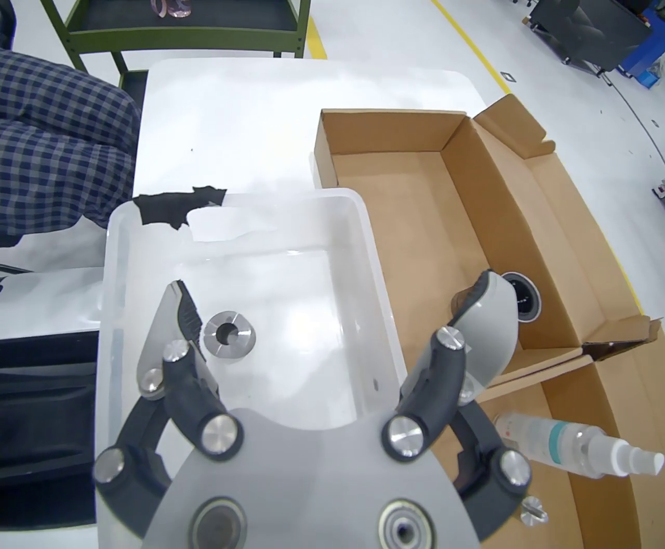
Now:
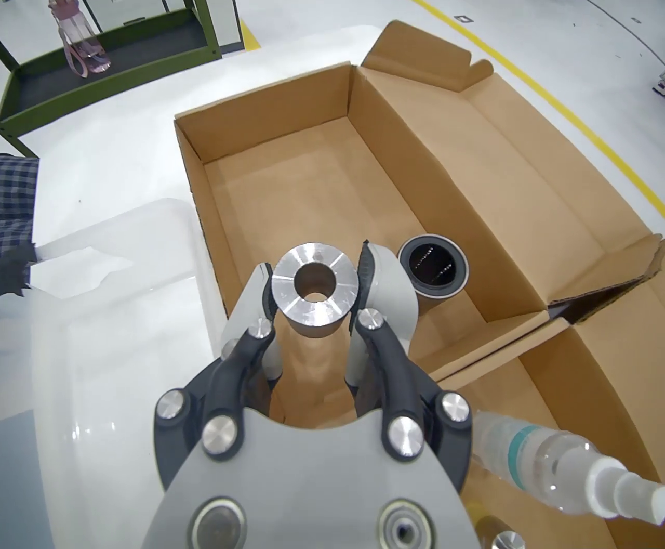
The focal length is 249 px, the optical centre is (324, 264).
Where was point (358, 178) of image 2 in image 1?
[443, 207]
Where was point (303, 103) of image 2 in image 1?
[417, 132]
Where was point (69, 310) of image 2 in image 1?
[186, 251]
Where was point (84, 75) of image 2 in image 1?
[161, 14]
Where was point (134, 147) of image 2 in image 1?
[250, 116]
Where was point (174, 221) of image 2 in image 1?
[336, 207]
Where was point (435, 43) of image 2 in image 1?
[527, 119]
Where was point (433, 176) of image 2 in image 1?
[515, 228]
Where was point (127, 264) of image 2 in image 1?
[271, 228]
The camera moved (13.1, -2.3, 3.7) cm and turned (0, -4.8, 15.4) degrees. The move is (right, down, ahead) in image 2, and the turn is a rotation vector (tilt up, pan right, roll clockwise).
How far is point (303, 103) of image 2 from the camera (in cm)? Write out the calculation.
Same point in image 1: (417, 132)
Lens distortion: small
Corrected for the turn = (417, 132) rotated by (0, 4.8, -15.4) degrees = (401, 105)
Parallax in x = 401 - 303 = 98 px
Pixels from centre = 401 - 324 = 77 px
Depth = (focal length * move right - pixels from centre * move ahead) / parallax = (249 * 13.1 - 77 * 3.7) / 98 = (3261.9 - 284.9) / 98 = 2977 / 98 = 30.4 cm
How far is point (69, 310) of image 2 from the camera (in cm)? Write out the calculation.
Same point in image 1: (186, 251)
Lens distortion: too large to triangulate
Depth: about 23.1 cm
